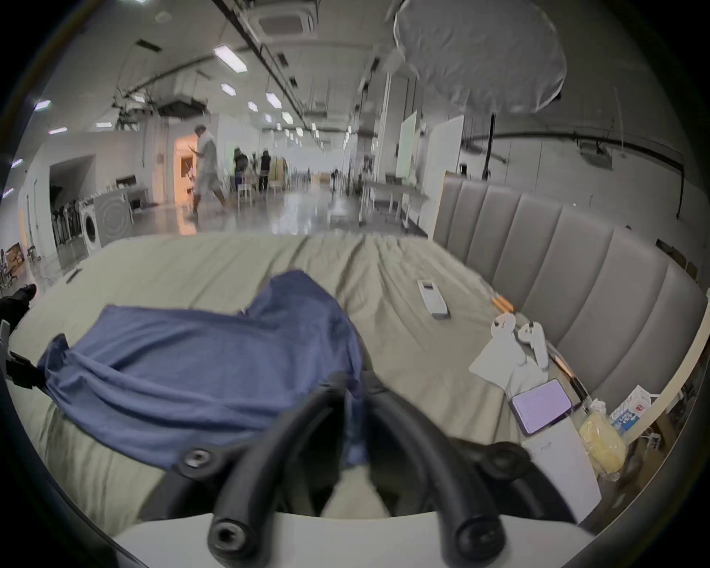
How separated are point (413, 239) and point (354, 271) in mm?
521

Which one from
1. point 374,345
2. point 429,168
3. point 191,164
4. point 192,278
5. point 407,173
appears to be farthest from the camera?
point 191,164

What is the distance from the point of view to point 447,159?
227.6cm

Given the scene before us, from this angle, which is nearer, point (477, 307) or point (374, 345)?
point (374, 345)

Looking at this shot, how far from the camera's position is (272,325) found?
365mm

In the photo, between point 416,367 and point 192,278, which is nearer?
point 416,367

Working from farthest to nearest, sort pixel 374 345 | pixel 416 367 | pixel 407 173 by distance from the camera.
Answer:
pixel 407 173
pixel 374 345
pixel 416 367

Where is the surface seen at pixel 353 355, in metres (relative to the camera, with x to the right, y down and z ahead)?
(-0.003, 0.112, 0.317)

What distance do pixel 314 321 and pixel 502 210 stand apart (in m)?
0.655

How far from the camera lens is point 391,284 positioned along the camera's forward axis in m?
0.568

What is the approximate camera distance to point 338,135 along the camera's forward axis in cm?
610.9

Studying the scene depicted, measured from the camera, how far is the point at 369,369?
31.6cm

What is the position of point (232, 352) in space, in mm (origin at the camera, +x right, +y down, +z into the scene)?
(-208, 115, 304)

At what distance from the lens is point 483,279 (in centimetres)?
63.5

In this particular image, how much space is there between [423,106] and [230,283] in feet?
24.491

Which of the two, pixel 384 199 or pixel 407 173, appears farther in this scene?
pixel 384 199

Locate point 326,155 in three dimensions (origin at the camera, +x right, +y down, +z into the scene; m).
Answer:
(-0.991, -4.431, 6.347)

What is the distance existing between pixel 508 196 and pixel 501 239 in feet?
0.475

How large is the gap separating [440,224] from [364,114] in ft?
23.797

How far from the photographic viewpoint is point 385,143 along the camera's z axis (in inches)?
190.68

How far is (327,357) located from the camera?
0.315 m

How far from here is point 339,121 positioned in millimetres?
5972

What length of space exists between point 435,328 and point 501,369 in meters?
0.165
